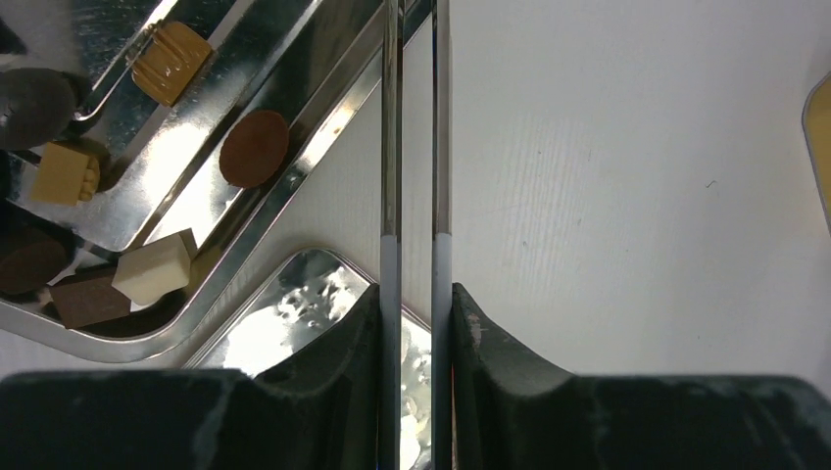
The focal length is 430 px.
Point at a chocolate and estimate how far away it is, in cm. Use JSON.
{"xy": [255, 146], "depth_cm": 18.4}
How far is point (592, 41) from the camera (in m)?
0.250
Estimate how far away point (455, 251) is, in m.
0.255
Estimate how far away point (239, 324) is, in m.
0.218
